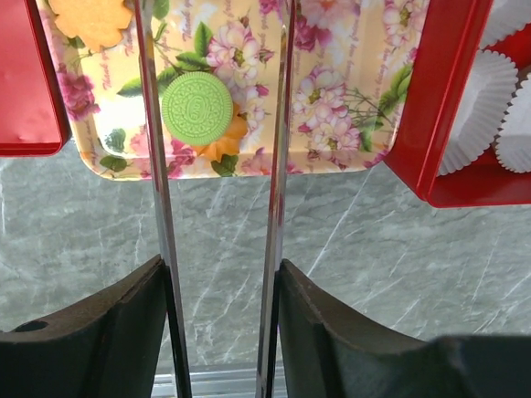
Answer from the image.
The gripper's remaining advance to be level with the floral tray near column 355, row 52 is 14.3 cm.
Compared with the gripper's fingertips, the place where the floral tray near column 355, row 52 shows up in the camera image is higher.
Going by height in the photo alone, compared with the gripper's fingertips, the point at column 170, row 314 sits lower.
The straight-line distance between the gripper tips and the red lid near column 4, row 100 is 18.8 cm.
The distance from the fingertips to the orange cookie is 15.1 cm.
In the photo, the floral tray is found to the right of the gripper.
